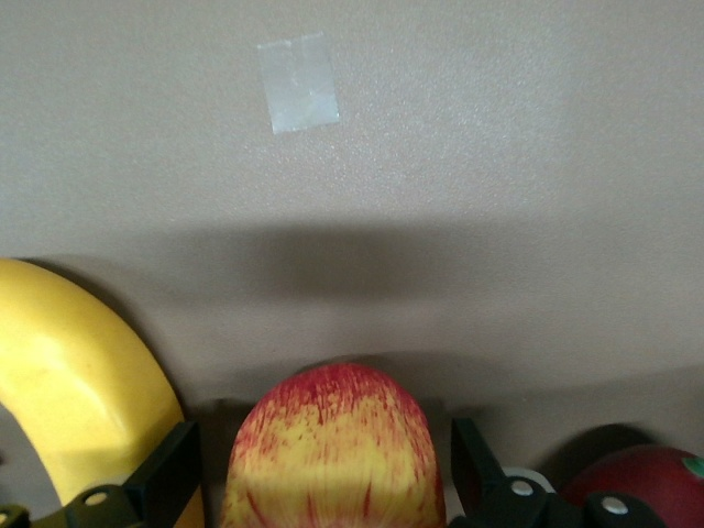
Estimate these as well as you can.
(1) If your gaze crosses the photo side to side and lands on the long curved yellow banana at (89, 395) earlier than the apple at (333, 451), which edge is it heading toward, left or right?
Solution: right
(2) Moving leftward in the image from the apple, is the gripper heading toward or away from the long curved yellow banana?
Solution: toward
